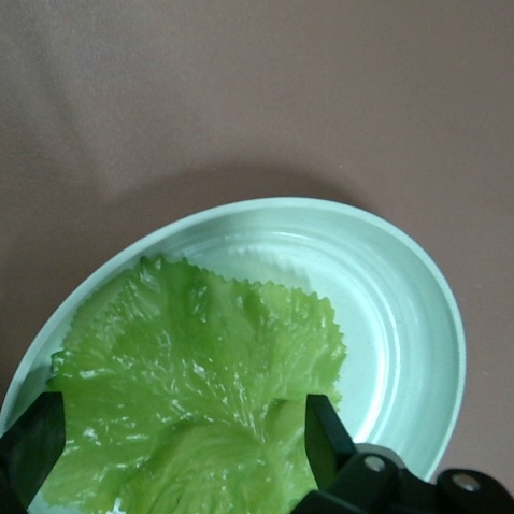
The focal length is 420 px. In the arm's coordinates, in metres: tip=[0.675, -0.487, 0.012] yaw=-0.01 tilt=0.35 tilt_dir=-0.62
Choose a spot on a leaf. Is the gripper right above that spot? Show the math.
Leaf: pixel (187, 407)
Going straight down, the gripper lands at: (184, 418)
Gap right in the image ~ 0.000 m
Gap up in the image ~ 0.008 m
Image right, in the arm's axes = (cos(yaw), sin(yaw)) = (cos(-0.01), sin(-0.01)) = (1.000, -0.010)
Image up, in the arm's axes = (-sin(yaw), cos(yaw)) = (0.010, 1.000)
Move = gap right * image right + gap up * image up = 0.000 * (1.000, -0.010) + 0.008 * (0.010, 1.000) = (0.000, 0.008) m
Target = tip + move = (0.675, -0.487) + (0.000, 0.008) = (0.675, -0.479) m
Length of the move = sqrt(0.000**2 + 0.008**2) = 0.008 m
Lined up (within 0.02 m)? 0.008 < 0.02, so yes
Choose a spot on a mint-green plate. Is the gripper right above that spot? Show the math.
Mint-green plate: pixel (401, 310)
Going straight down, the gripper lands at: (184, 418)
Gap right in the image ~ 0.101 m
Gap up in the image ~ 0.030 m
Image right, in the arm's axes = (cos(yaw), sin(yaw)) = (cos(-0.01), sin(-0.01)) = (1.000, -0.010)
Image up, in the arm's axes = (-sin(yaw), cos(yaw)) = (0.010, 1.000)
Move = gap right * image right + gap up * image up = 0.101 * (1.000, -0.010) + 0.030 * (0.010, 1.000) = (0.101, 0.029) m
Target = tip + move = (0.675, -0.487) + (0.101, 0.029) = (0.776, -0.458) m
Length of the move = sqrt(0.101**2 + 0.029**2) = 0.105 m
Lined up (within 0.02 m)? 0.105 >= 0.02, so no
